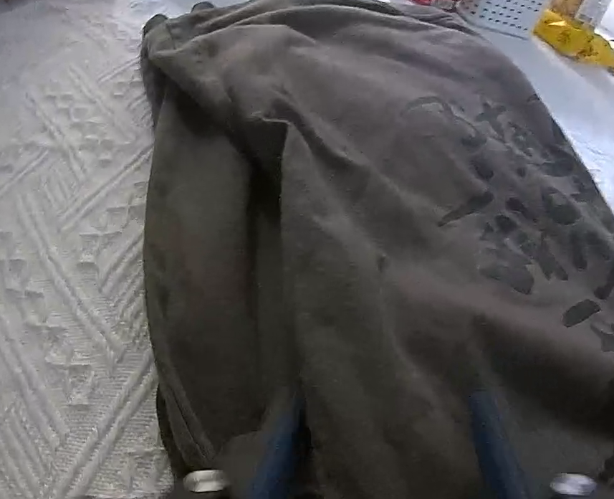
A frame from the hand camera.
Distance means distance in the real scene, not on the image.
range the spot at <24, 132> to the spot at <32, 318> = 107 millimeters
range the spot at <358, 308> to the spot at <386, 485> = 48 millimeters
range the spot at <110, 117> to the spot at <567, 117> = 351 millimeters
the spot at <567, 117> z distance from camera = 327 millimeters
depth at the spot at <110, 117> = 203 millimeters
